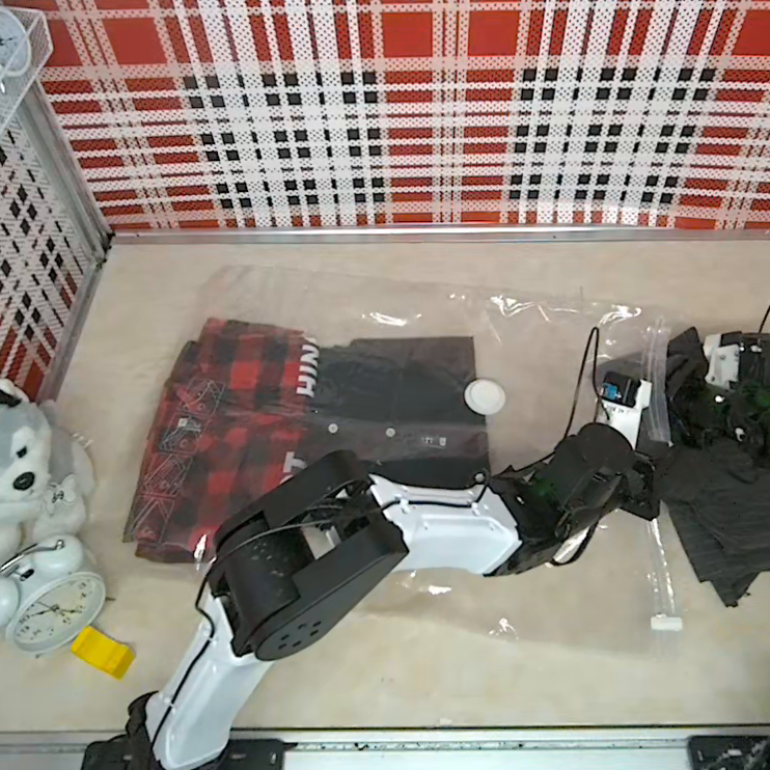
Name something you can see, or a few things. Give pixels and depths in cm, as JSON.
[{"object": "yellow small block", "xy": [115, 658], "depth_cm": 80.8}, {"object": "grey white husky plush", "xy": [17, 476], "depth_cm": 78.5}]
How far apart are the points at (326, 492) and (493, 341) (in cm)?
58.5
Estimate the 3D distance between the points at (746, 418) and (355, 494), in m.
0.462
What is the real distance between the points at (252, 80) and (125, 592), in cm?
68.3
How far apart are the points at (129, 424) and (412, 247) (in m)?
0.506
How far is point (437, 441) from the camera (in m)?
0.973
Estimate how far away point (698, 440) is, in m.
0.898
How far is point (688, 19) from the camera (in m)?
1.003
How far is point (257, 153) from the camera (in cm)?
117.4
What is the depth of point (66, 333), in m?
1.176
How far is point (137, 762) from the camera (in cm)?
64.8
